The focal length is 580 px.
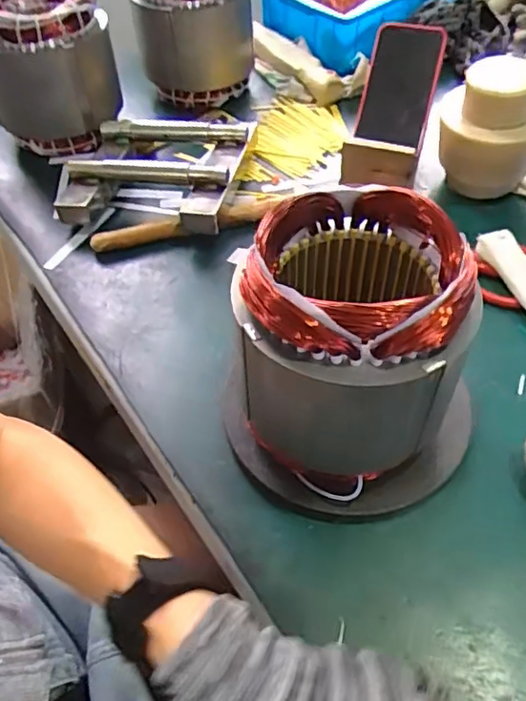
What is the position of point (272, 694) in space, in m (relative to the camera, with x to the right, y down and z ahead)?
(0.004, 0.157, 0.268)

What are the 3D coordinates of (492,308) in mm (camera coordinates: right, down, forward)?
(214, -39, 540)

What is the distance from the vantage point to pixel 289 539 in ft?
1.365

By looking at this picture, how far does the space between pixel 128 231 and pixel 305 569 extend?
376mm

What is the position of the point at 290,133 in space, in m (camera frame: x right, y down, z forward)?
(0.035, -0.278, 0.738)

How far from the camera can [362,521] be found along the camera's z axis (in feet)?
1.365

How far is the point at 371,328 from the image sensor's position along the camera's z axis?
1.023 feet

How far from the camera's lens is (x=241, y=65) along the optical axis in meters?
0.764

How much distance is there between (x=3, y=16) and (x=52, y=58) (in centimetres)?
5.7

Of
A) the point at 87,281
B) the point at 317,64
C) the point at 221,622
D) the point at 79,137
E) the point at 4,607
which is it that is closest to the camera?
the point at 221,622

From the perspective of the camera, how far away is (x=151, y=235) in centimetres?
60.8

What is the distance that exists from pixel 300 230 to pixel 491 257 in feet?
0.881

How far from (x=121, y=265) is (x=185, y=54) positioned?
0.305m

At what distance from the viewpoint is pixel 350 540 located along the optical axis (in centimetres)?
41.9

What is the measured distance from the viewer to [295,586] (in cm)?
40.2

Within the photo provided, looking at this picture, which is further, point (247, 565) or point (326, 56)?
point (326, 56)

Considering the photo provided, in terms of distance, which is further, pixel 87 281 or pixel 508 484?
pixel 87 281

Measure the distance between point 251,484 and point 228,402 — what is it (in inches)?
2.74

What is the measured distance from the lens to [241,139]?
648mm

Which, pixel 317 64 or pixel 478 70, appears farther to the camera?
pixel 317 64

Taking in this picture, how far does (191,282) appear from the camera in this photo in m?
0.576

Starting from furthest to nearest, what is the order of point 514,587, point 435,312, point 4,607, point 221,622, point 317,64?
point 317,64, point 4,607, point 514,587, point 435,312, point 221,622

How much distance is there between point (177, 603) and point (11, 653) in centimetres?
20.5
